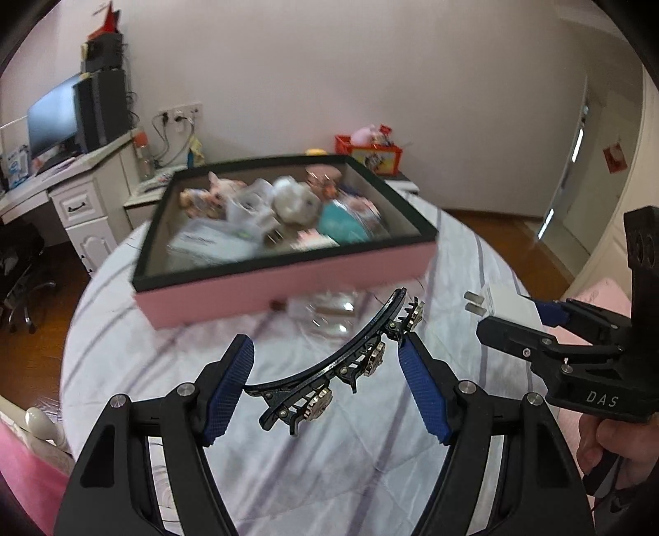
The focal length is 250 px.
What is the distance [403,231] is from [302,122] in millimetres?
1220

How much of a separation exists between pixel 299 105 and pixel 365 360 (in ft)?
4.570

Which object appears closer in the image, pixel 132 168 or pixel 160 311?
pixel 160 311

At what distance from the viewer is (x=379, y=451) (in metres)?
0.136

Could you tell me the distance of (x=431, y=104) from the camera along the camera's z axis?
1240mm

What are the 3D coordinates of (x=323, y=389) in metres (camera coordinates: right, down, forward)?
(0.000, 0.048, 0.097)

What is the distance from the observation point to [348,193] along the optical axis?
359 millimetres

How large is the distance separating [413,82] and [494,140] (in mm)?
877

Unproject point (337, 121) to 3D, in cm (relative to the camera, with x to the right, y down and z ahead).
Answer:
(7.6, -83.9, 124.6)

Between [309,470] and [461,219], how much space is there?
221.8 cm

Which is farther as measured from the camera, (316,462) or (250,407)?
(250,407)

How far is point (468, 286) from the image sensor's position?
0.259 metres

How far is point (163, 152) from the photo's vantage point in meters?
1.088

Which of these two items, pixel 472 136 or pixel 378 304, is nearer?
pixel 378 304

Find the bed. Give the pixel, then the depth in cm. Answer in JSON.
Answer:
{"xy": [313, 466], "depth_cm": 12.6}

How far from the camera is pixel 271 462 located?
0.412 feet

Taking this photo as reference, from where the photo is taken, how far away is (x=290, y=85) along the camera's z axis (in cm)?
105.1

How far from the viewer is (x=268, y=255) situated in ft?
0.610
